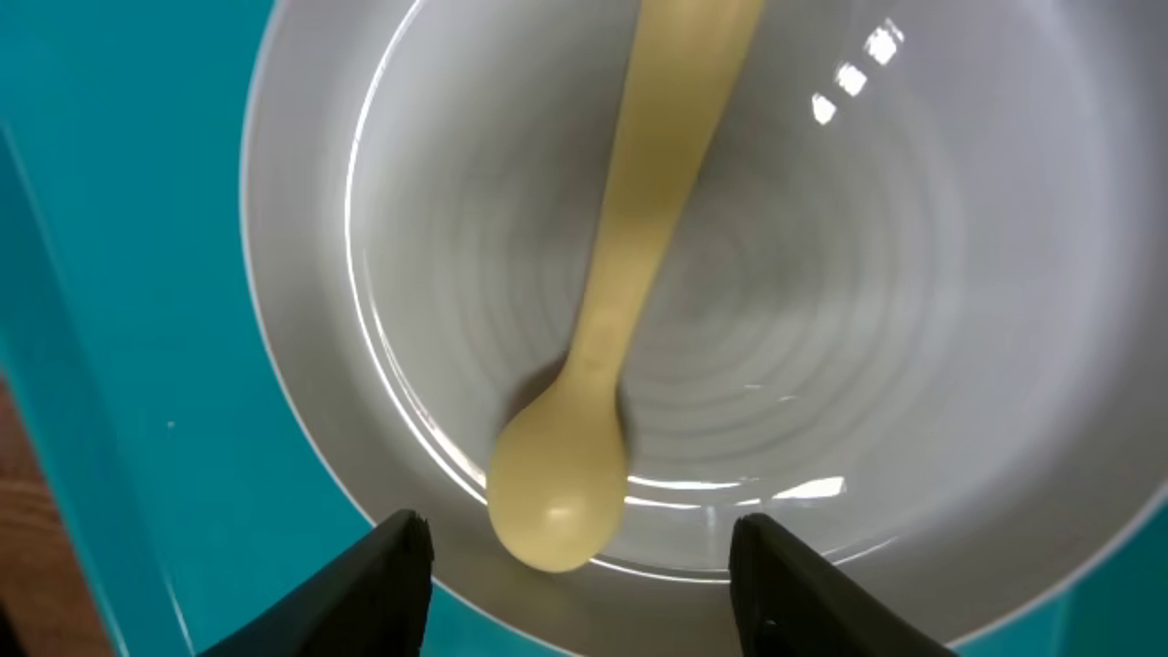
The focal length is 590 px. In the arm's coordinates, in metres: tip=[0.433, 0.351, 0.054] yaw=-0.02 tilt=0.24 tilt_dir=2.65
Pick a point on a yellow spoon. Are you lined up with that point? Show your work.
Yellow spoon: pixel (557, 484)
Going straight down, the gripper lands at: (622, 414)
Error right in the image ≈ -0.014 m
Error up in the image ≈ -0.016 m
Image right, in the arm's axes = (cos(yaw), sin(yaw)) = (cos(-0.02), sin(-0.02)) = (1.000, -0.020)
Image up, in the arm's axes = (-sin(yaw), cos(yaw)) = (0.020, 1.000)
Move = error right × image right + error up × image up = -0.014 × (1.000, -0.020) + (-0.016) × (0.020, 1.000) = (-0.014, -0.016) m
Goal = tip + move = (0.433, 0.351) + (-0.014, -0.016) = (0.419, 0.335) m
Distance to move = √((-0.014)² + (-0.016)²) = 0.021 m
Lined up (within 0.02 m)? 0.021 ≥ 0.02, so no
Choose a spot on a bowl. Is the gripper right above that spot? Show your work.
Bowl: pixel (895, 384)
Going straight down, the gripper lands at: (622, 414)
Error right in the image ≈ 0.057 m
Error up in the image ≈ 0.013 m
Image right, in the arm's axes = (cos(yaw), sin(yaw)) = (cos(-0.02), sin(-0.02)) = (1.000, -0.020)
Image up, in the arm's axes = (-sin(yaw), cos(yaw)) = (0.020, 1.000)
Move = error right × image right + error up × image up = 0.057 × (1.000, -0.020) + 0.013 × (0.020, 1.000) = (0.057, 0.012) m
Goal = tip + move = (0.433, 0.351) + (0.057, 0.012) = (0.490, 0.363) m
Distance to move = √(0.057² + 0.012²) = 0.058 m
Lined up (within 0.02 m)? 0.058 ≥ 0.02, so no
